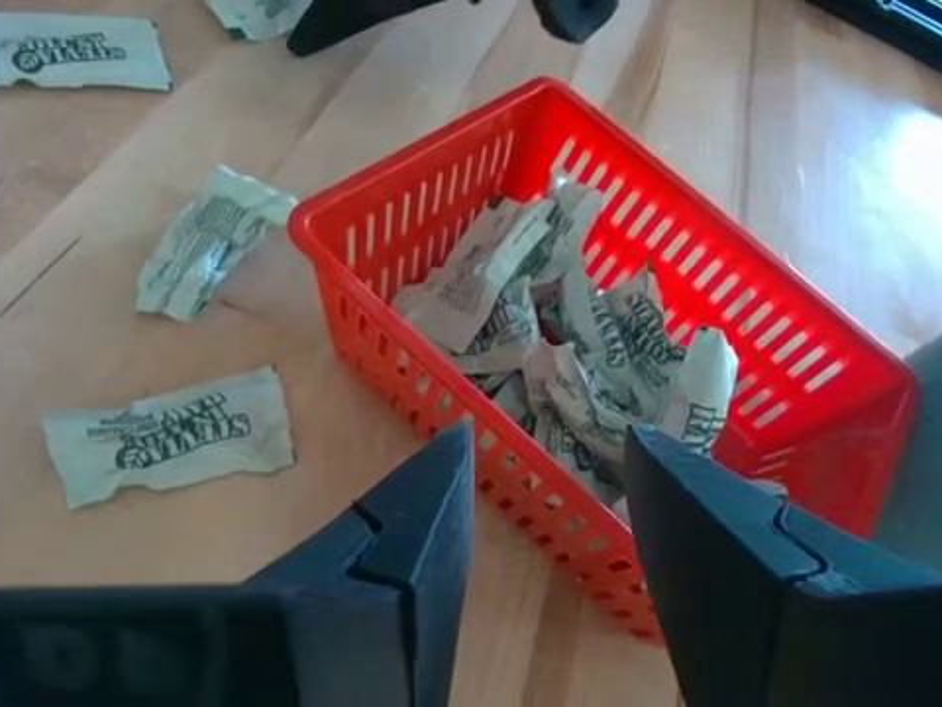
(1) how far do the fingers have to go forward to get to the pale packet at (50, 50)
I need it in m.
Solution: 0.138 m
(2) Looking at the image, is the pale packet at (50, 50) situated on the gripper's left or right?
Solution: left
